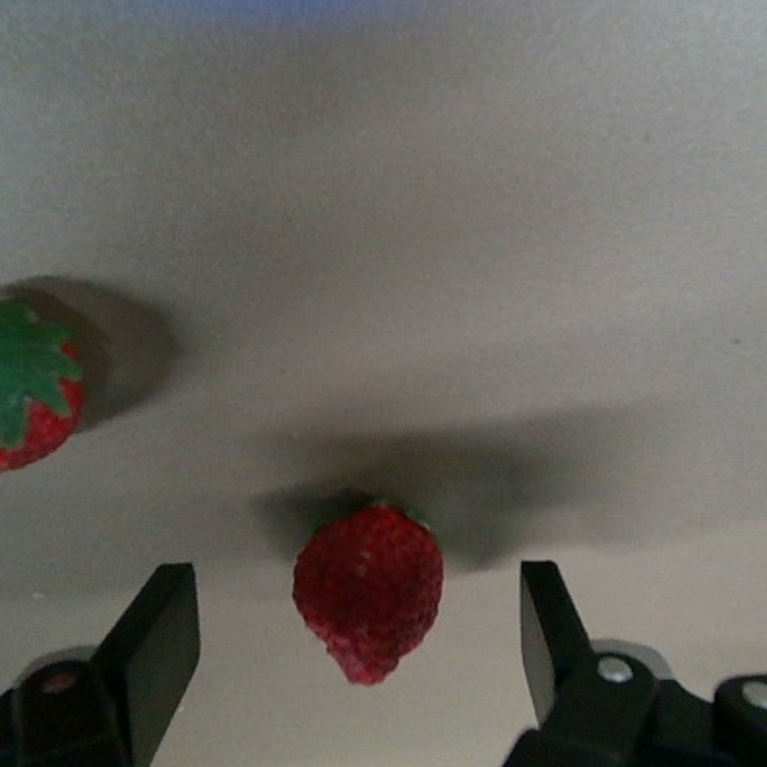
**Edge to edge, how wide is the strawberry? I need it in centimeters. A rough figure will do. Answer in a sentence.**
It measures about 3 cm.

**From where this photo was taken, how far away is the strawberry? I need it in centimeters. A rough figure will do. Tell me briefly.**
Close to 15 cm.

